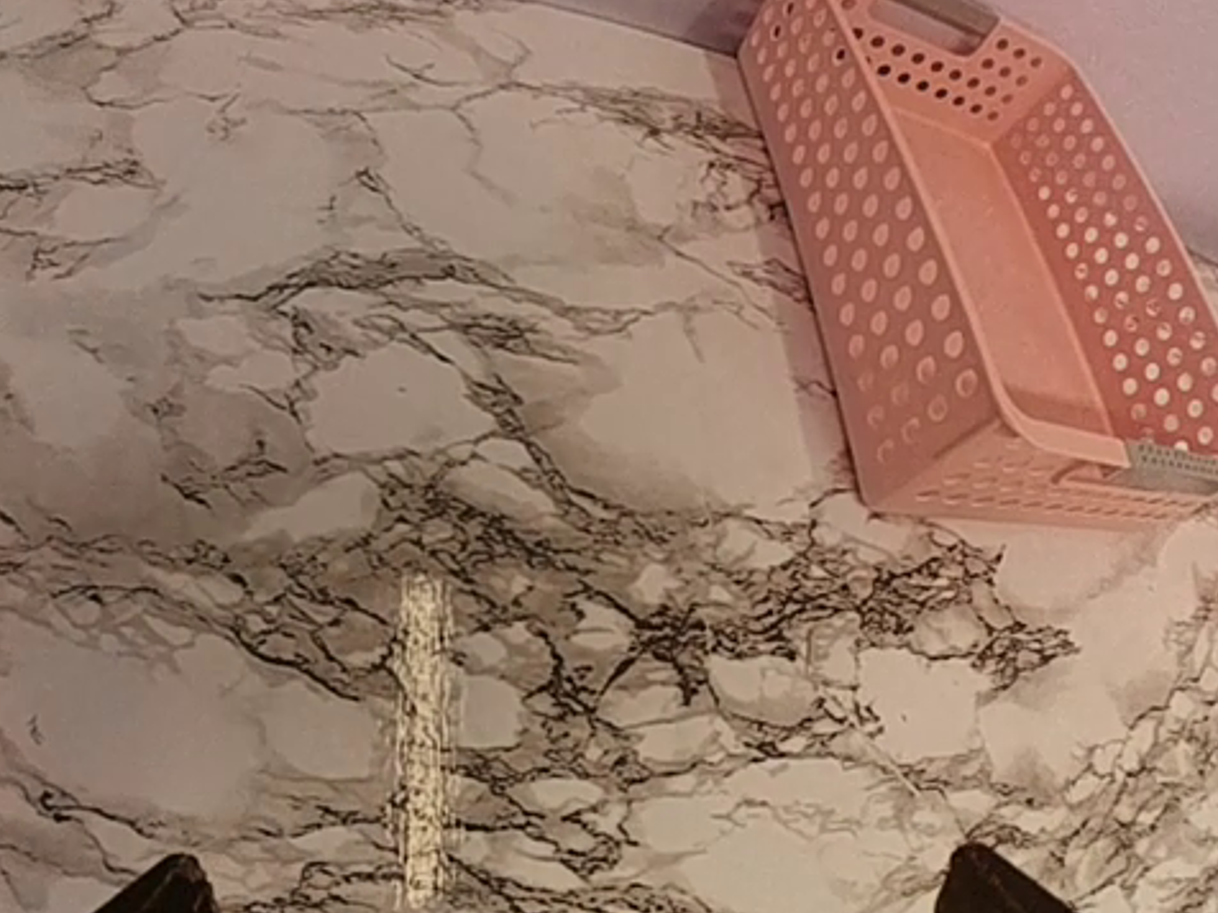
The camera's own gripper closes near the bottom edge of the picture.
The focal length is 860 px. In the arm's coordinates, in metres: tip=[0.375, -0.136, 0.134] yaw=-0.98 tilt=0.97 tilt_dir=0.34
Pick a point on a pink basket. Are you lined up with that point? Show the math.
Pink basket: pixel (1032, 361)
Spot straight below the gripper: (408, 896)
Offset right in the image ≈ 0.292 m
Offset up in the image ≈ 0.232 m
Image right, in the arm's axes = (cos(yaw), sin(yaw)) = (cos(-0.98), sin(-0.98)) = (0.557, -0.830)
Image up, in the arm's axes = (-sin(yaw), cos(yaw)) = (0.830, 0.557)
Move = offset right × image right + offset up × image up = 0.292 × (0.557, -0.830) + 0.232 × (0.830, 0.557) = (0.355, -0.113) m
New position = tip + move = (0.375, -0.136) + (0.355, -0.113) = (0.730, -0.249) m
Distance to move = √(0.355² + (-0.113)²) = 0.373 m
Lined up (within 0.02 m)? 0.373 ≥ 0.02, so no
